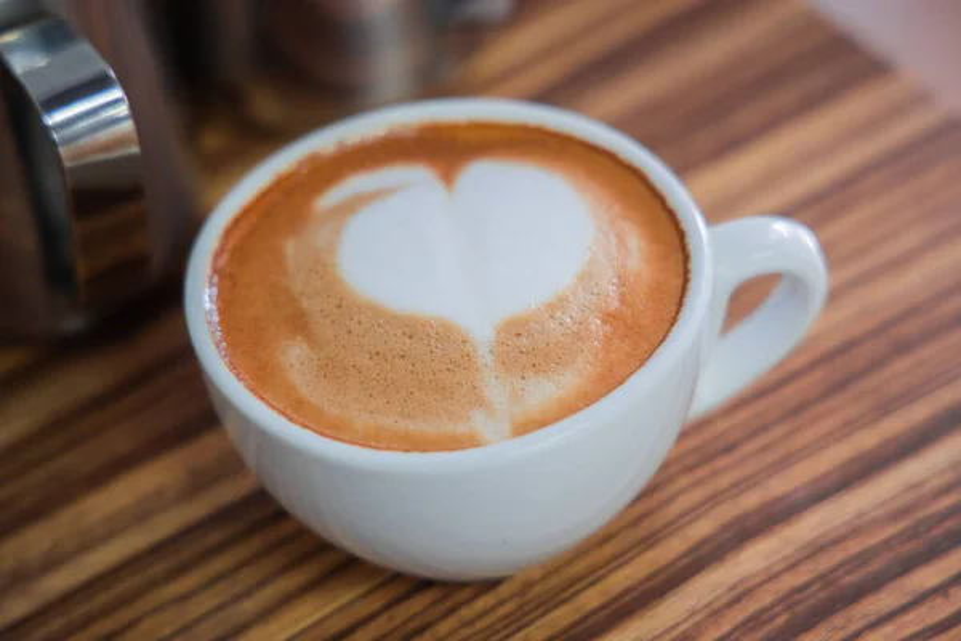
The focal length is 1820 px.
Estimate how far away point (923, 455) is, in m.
0.348
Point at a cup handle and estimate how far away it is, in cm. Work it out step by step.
Position in the image: (771, 314)
Edge pixels: (695, 417), (790, 220)
Size in the image = √((790 − 695)² + (417 − 220)²) = 219 px
Actual size ≈ 4.0 cm
Distance from the camera = focal length × actual size / size in the image = 1820 × 4.0 / 219 = 33.2 cm
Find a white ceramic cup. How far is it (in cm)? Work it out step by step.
Position in the image: (546, 460)
Edge pixels: (258, 475), (825, 282)
Size in the image = √((825 − 258)² + (475 − 282)²) = 599 px
Actual size ≈ 10.1 cm
Distance from the camera = focal length × actual size / size in the image = 1820 × 10.1 / 599 = 30.7 cm
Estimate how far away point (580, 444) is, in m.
0.297
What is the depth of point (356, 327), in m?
0.314
